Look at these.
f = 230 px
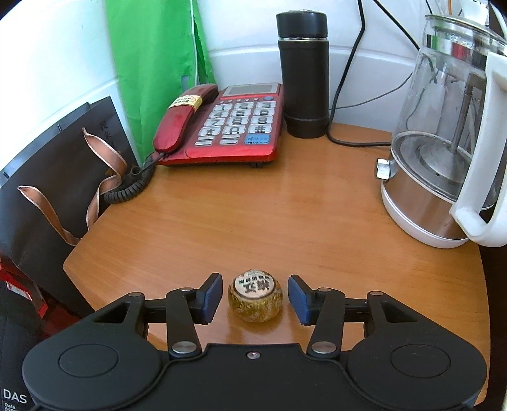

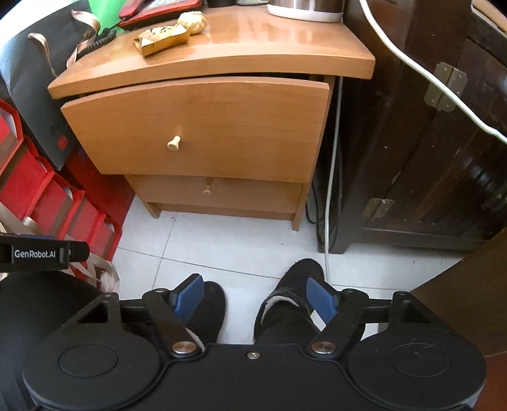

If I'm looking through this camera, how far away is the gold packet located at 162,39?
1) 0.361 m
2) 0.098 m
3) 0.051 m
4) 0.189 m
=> 4
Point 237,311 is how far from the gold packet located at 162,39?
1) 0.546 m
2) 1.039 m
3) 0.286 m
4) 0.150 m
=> 1
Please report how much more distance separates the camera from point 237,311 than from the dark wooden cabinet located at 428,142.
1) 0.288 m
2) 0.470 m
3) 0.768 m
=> 1
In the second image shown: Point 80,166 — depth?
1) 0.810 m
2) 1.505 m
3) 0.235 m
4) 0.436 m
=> 4
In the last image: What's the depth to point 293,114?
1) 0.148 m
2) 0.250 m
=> 2
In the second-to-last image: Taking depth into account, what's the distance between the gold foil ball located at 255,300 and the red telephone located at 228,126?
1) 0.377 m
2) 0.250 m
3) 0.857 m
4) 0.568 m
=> 2
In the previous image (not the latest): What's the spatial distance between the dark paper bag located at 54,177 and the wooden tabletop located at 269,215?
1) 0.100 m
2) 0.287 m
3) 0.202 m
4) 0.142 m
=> 2
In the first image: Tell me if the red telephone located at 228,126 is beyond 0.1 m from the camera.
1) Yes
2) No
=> 1
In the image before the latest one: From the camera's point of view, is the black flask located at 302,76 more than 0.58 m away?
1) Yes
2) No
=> 2
